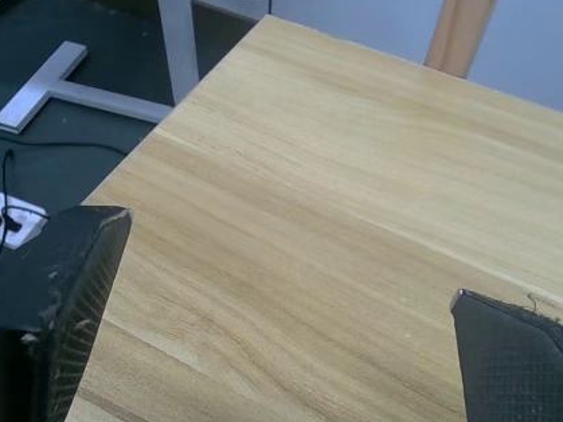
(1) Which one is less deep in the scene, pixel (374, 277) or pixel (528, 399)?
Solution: pixel (528, 399)
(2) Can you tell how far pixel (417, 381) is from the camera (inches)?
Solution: 6.7 inches
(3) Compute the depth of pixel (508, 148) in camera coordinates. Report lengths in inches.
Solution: 9.0 inches
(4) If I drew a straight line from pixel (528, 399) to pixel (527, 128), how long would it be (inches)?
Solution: 7.2 inches
